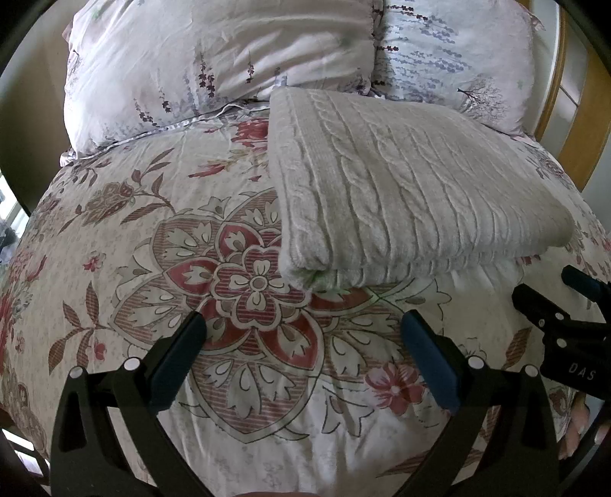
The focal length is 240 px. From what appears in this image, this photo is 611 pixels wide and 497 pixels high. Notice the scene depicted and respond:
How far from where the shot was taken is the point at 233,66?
0.215 m

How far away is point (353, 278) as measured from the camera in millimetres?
112

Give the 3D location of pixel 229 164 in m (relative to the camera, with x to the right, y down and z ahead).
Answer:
(-0.069, -0.080, 0.201)

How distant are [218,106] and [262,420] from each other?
0.340 meters

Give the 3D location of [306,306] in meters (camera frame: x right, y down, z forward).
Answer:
(0.002, 0.029, 0.117)

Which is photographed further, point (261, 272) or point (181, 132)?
point (181, 132)

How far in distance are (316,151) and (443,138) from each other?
0.104 meters

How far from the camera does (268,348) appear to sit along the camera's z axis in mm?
105

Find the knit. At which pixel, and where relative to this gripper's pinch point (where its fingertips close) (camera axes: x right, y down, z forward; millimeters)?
(412, 191), offset (56, -64, -23)

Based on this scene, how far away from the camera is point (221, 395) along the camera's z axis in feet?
0.294

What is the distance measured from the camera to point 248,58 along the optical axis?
212mm

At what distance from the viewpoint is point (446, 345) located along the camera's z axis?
0.074 meters

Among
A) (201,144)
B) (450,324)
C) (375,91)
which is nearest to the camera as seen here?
(450,324)

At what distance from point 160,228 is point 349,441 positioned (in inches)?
7.11

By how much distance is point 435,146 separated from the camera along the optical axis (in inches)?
5.11

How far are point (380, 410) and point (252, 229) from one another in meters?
0.128

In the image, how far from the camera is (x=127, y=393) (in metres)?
0.047

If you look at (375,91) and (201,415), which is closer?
(201,415)

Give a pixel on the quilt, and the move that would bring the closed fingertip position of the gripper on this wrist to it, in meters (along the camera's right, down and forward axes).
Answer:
(153,249), offset (-0.107, -0.035, 0.012)
